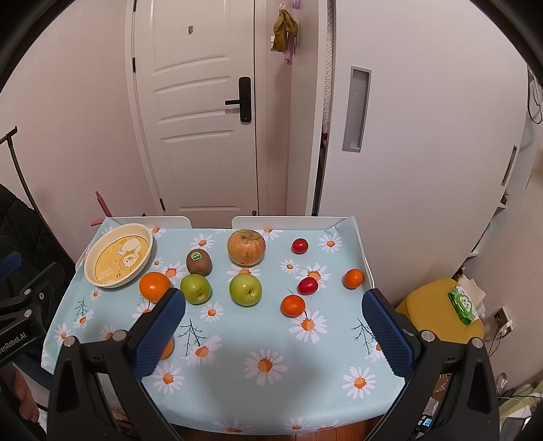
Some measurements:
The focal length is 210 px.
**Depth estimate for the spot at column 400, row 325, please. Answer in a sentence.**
The z-distance from the camera to the spot at column 400, row 325 is 0.07 m.

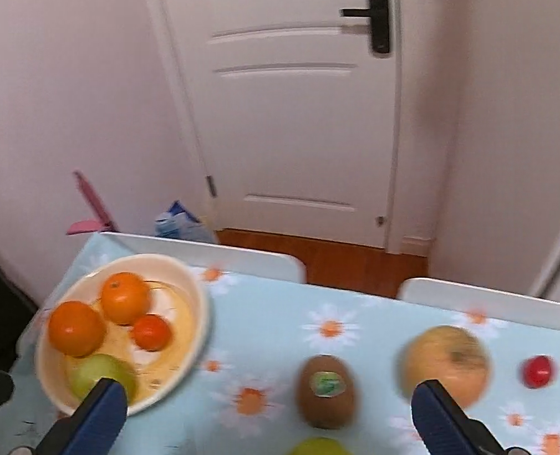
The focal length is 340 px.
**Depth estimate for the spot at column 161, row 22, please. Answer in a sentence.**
The z-distance from the camera to the spot at column 161, row 22 is 1.00 m.

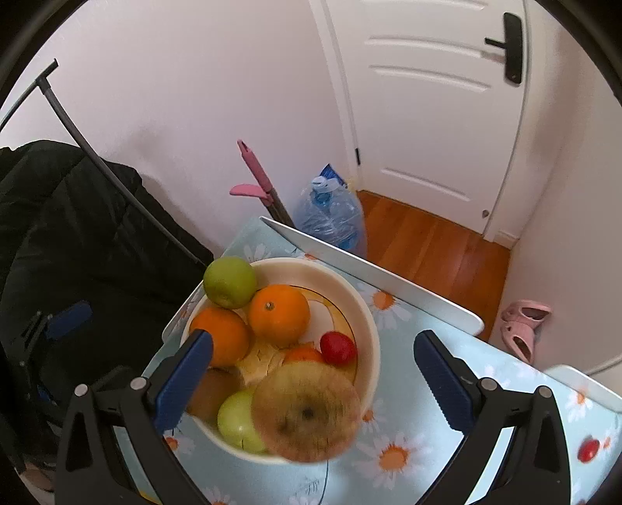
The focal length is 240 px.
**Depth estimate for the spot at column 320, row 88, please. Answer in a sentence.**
The z-distance from the camera to the spot at column 320, row 88 is 0.82 m.

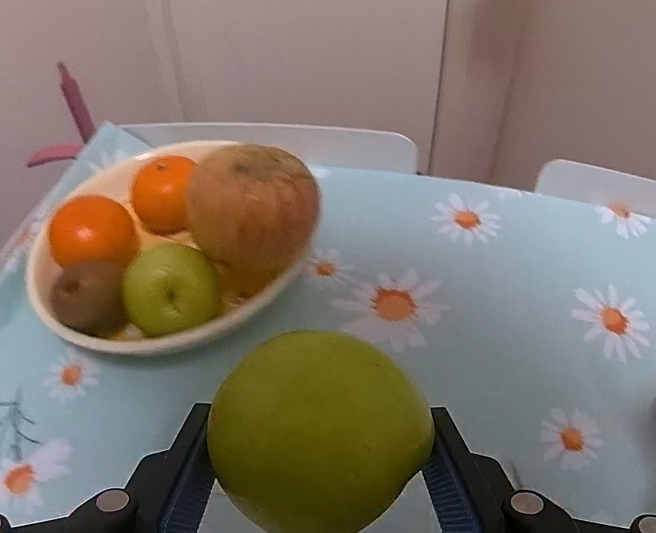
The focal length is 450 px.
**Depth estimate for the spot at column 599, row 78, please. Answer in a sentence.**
The z-distance from the camera to the spot at column 599, row 78 is 0.55 m.

